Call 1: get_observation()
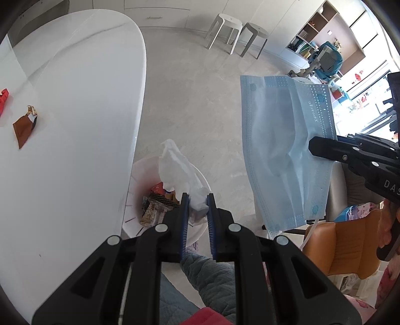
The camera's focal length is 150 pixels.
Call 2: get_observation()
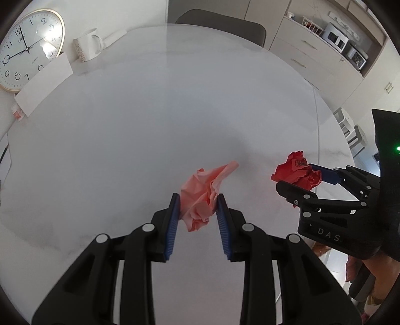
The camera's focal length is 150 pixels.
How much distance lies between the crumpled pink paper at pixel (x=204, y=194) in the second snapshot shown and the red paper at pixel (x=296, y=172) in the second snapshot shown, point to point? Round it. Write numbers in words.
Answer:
Twelve centimetres
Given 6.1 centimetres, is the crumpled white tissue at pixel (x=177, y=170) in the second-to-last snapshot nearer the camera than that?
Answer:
No
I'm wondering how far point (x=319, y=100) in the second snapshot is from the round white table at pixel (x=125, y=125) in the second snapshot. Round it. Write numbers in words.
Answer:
Fifty-eight centimetres
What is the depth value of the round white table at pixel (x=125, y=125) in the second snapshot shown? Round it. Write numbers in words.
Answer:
Twenty-two centimetres
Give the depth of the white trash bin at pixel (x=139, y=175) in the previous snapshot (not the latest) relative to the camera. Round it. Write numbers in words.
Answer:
Thirty-nine centimetres
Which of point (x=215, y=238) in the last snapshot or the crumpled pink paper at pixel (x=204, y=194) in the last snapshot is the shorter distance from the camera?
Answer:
The crumpled pink paper at pixel (x=204, y=194) in the last snapshot
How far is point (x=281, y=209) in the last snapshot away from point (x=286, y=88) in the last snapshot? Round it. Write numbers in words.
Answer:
Thirty-four centimetres
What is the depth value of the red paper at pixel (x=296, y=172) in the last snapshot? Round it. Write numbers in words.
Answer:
Fifteen centimetres
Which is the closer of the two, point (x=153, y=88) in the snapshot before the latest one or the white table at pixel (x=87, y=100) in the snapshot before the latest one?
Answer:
The white table at pixel (x=87, y=100) in the snapshot before the latest one
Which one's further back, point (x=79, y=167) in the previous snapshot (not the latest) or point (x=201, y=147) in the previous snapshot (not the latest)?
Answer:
Point (x=201, y=147) in the previous snapshot (not the latest)
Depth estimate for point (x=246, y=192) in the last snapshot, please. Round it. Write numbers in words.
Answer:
Twenty centimetres
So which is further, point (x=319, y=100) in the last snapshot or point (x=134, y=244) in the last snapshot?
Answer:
Point (x=319, y=100) in the last snapshot
